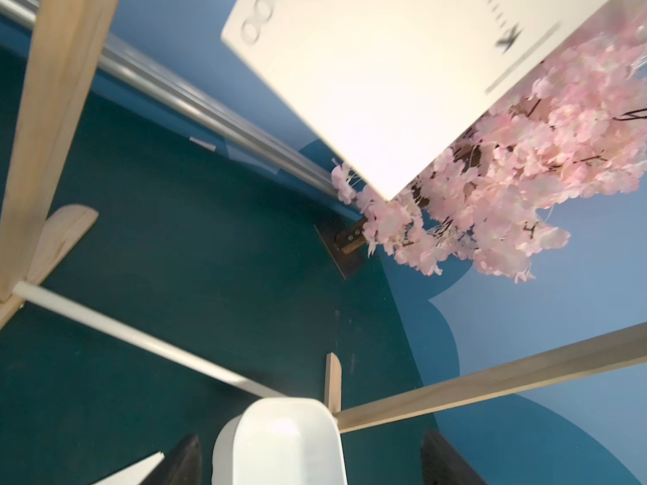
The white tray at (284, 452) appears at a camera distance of 35.4 cm.
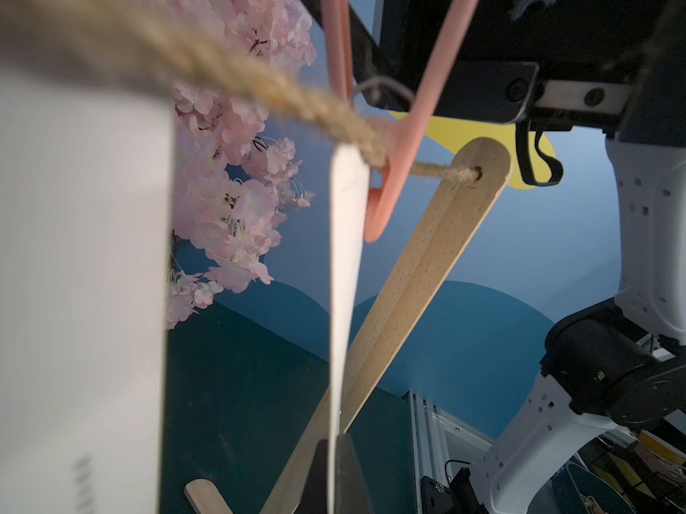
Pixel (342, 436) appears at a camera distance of 8.9 cm.
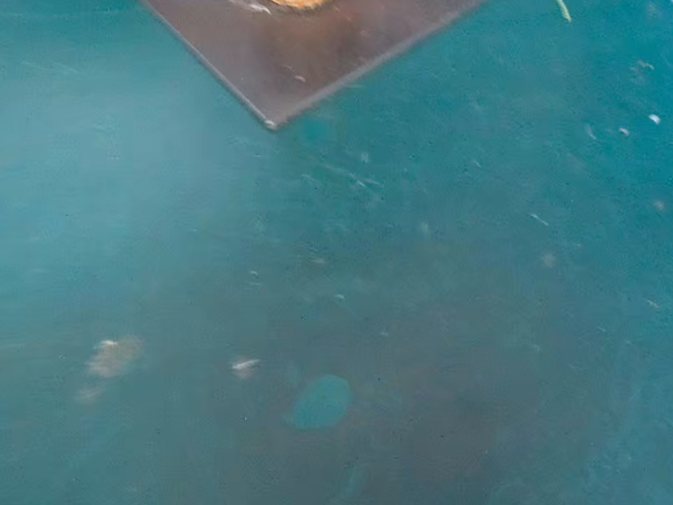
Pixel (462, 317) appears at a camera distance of 21.1 cm.
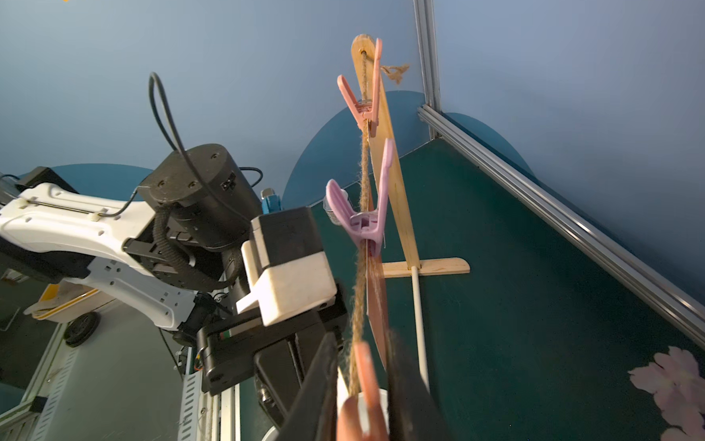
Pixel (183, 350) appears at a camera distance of 66.0 cm.
